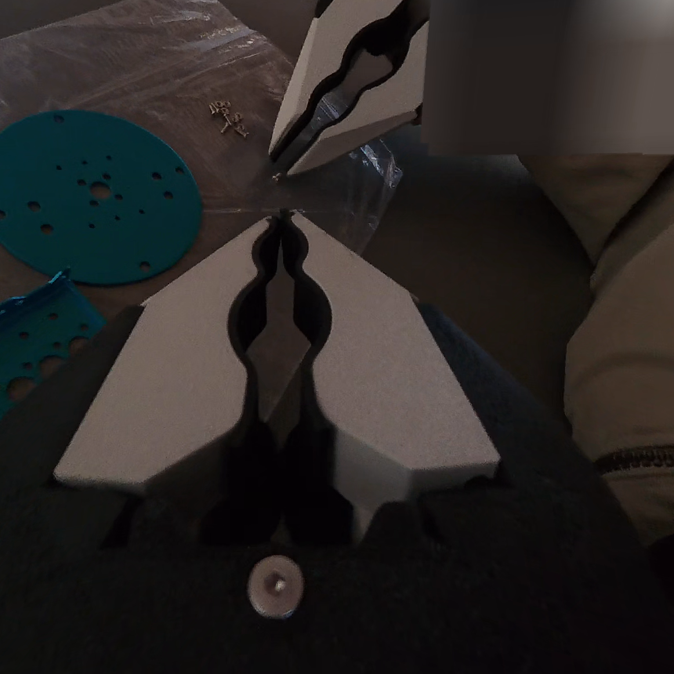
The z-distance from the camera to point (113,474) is 6.5 centimeters.
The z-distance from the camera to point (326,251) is 11.2 centimeters.
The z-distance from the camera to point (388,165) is 27.1 centimeters.
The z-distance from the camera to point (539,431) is 7.8 centimeters.
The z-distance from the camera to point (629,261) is 30.9 centimeters.
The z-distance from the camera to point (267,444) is 17.0 centimeters.
